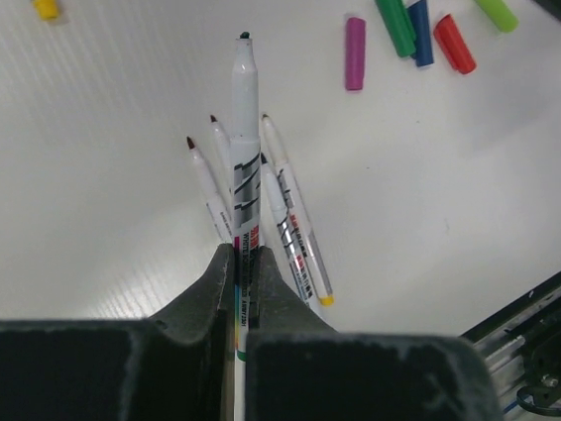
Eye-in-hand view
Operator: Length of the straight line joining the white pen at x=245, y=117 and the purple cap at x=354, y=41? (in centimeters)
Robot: 15.3 centimeters.
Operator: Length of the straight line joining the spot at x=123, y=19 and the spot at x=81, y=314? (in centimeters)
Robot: 15.8 centimeters.
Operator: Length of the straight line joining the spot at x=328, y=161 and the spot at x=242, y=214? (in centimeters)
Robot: 13.4 centimeters.
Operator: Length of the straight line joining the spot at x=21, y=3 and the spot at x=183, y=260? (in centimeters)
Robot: 15.1 centimeters.
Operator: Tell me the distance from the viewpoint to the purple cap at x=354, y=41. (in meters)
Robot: 0.237 meters.
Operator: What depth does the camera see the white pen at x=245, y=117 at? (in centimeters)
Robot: 11.6 centimeters.
